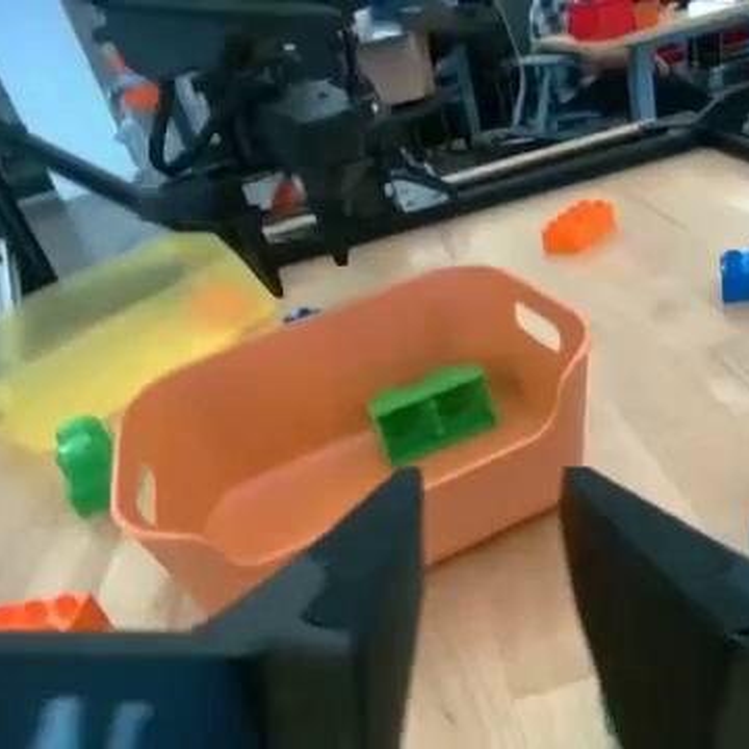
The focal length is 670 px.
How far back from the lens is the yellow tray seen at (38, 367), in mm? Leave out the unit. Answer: 461
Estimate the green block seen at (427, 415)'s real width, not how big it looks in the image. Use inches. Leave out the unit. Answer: 1.4
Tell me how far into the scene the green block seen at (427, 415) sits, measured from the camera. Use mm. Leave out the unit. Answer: 352
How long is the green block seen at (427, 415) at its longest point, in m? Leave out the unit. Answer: 0.062
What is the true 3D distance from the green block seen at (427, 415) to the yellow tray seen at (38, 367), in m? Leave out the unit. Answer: 0.292
